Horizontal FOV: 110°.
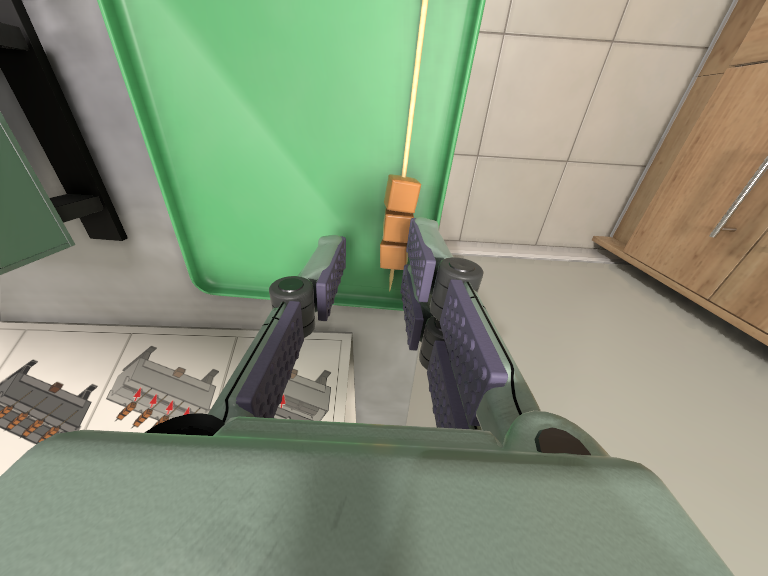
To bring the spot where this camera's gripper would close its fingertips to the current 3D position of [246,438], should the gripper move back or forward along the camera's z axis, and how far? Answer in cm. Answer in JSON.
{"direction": "back", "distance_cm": 9.3}

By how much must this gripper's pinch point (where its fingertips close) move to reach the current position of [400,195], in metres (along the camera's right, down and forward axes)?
(0.015, -0.052, 0.045)

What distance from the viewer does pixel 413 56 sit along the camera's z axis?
15.4 centimetres

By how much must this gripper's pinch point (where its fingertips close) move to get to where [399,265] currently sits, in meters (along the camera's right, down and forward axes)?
(0.016, -0.009, 0.071)

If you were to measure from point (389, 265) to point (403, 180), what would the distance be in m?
0.061

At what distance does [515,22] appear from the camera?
2.394 feet

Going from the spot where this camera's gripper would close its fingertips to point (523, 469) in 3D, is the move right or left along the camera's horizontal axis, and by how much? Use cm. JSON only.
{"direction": "right", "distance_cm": 2.3}

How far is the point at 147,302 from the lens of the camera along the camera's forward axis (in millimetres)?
253

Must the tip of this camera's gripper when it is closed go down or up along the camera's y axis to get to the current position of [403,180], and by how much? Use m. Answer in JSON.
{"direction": "up", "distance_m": 0.060}

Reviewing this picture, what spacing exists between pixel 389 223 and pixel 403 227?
1.0 cm

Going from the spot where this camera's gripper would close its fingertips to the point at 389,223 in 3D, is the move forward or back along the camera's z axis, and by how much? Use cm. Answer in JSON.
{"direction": "forward", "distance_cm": 5.5}

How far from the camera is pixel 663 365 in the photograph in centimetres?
56.9

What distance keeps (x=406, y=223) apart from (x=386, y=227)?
14 mm

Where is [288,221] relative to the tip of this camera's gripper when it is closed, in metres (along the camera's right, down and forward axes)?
(-0.068, -0.043, 0.076)

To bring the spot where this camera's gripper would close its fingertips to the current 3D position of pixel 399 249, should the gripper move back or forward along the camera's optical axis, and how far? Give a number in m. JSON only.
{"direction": "forward", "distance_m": 0.064}

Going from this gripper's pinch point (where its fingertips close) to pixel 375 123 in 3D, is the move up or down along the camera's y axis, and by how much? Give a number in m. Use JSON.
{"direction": "up", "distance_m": 0.096}

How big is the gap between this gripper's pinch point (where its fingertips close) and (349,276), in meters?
0.104

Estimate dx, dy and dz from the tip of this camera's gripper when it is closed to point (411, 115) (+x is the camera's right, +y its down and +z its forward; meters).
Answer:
(0.021, -0.093, 0.028)

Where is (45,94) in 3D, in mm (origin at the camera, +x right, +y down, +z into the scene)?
(-205, -117, 164)

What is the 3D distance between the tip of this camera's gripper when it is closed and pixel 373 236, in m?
0.088
